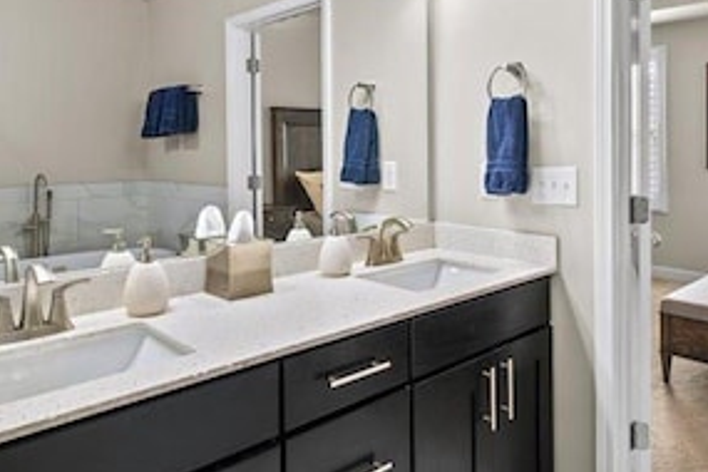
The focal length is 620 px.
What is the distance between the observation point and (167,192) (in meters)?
1.79

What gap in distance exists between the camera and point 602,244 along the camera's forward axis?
1855 millimetres

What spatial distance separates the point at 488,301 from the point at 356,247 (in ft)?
1.85

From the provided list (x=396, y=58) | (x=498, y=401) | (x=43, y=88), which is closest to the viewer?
(x=43, y=88)

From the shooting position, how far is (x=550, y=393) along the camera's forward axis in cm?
210

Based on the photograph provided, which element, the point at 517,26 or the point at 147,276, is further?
the point at 517,26

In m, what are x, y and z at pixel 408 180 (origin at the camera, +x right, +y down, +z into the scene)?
(0.22, -0.23, 2.33)

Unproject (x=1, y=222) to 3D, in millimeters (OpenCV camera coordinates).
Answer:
(-791, -52, 1558)

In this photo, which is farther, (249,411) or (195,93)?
(195,93)

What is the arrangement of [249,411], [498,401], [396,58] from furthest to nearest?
[396,58] → [498,401] → [249,411]

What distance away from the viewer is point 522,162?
1.99 meters

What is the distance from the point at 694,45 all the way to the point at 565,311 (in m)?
4.02

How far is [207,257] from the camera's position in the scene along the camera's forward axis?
72.2 inches

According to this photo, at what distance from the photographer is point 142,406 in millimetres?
1198

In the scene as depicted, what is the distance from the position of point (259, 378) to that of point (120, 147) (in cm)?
75

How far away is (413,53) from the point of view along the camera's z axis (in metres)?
2.26

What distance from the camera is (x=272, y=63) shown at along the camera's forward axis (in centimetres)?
197

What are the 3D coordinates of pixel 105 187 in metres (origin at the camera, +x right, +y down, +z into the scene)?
(-0.62, -0.14, 1.69)

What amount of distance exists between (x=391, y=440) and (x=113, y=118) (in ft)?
3.52

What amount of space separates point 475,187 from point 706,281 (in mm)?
1824

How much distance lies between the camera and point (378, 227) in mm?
2227

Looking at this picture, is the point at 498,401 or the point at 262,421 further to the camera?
the point at 498,401

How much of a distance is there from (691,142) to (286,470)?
493 cm
